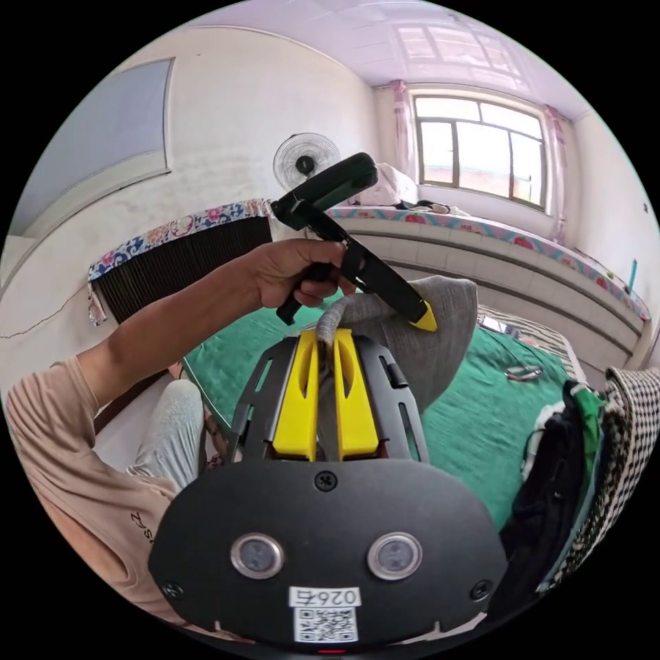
For this image, is the camera closer to the surface at (410, 218) or not, when compared with the surface at (434, 421)?

No.

Out of the surface at (269, 181) and the surface at (198, 416), which is closer in?

The surface at (198, 416).

Determine whether the surface at (488, 432) or the surface at (475, 407) is closer to the camera.

The surface at (488, 432).

how far away is the surface at (236, 390) from the camera in this shot

0.549 m.

